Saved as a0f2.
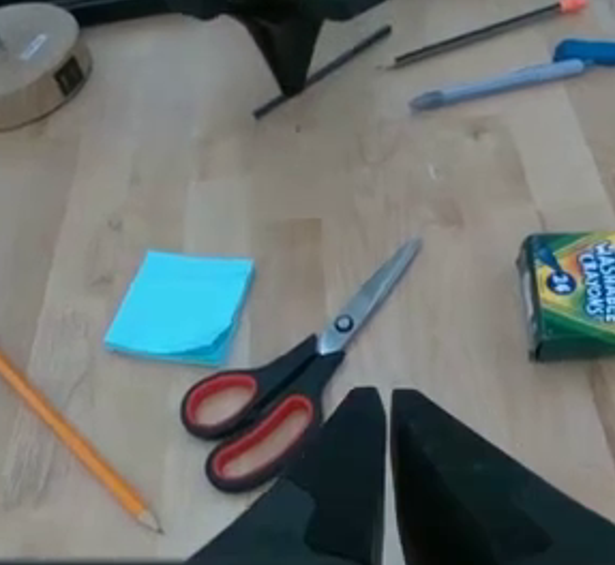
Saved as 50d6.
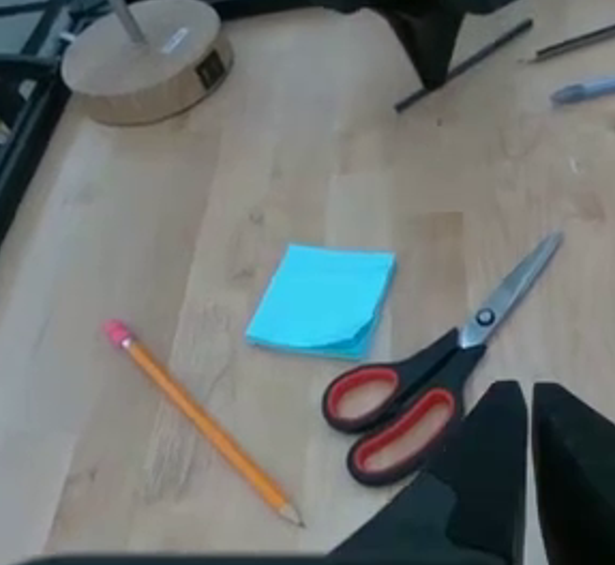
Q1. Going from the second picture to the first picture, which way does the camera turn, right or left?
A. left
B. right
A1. B. right

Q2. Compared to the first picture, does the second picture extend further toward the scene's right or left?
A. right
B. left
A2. B. left

